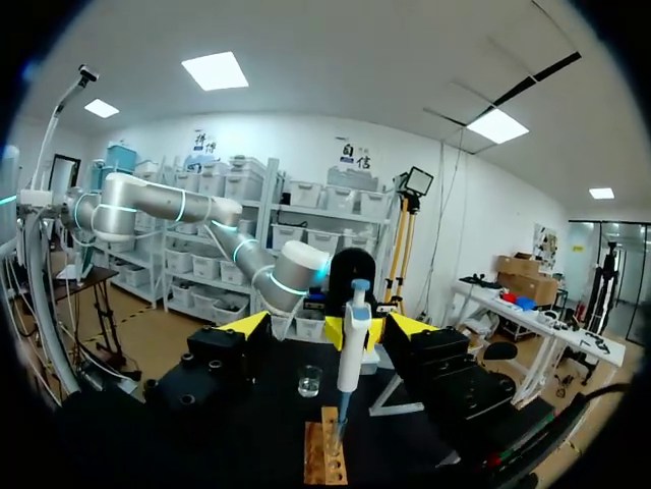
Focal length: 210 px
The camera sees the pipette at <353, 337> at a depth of 0.6 ft.
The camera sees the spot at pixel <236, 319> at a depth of 5.8 ft.
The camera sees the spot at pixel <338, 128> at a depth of 7.9 ft.
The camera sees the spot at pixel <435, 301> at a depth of 8.5 ft.
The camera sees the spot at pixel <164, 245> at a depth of 6.0 ft.
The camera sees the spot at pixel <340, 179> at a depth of 7.9 ft.
